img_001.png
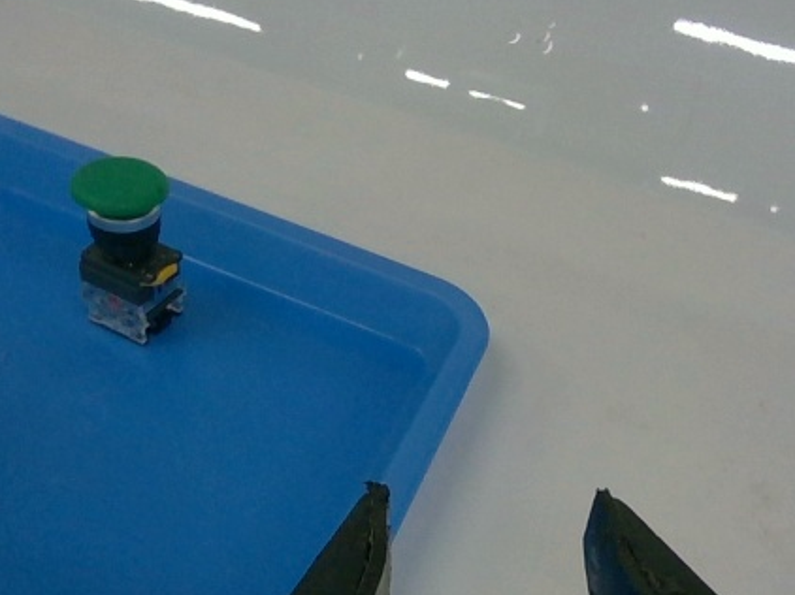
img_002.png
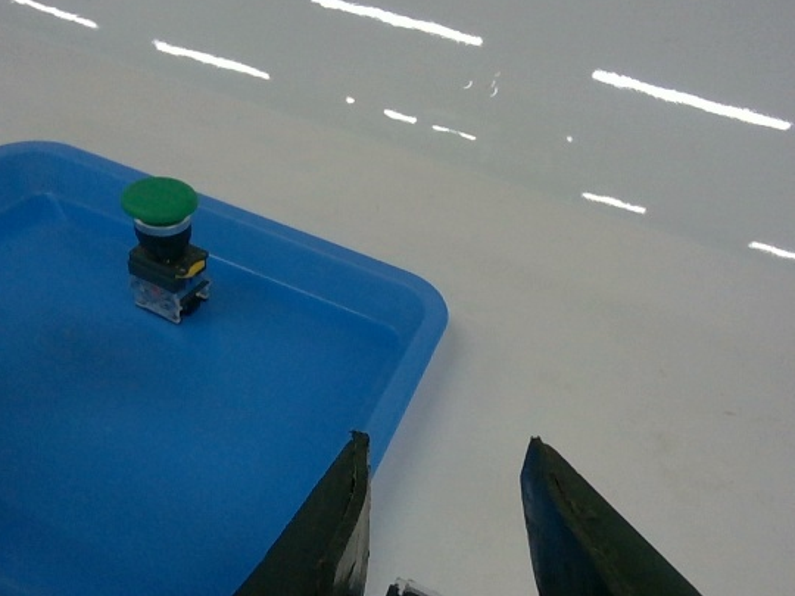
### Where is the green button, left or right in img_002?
left

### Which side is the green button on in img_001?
left

